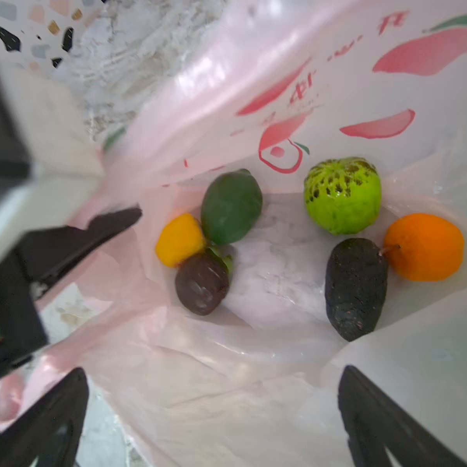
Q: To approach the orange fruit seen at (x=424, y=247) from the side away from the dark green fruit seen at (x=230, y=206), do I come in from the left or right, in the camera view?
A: right
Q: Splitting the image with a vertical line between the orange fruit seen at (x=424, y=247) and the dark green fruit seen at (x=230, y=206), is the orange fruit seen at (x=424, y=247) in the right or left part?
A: right
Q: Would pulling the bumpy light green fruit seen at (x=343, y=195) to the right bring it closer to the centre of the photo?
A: no
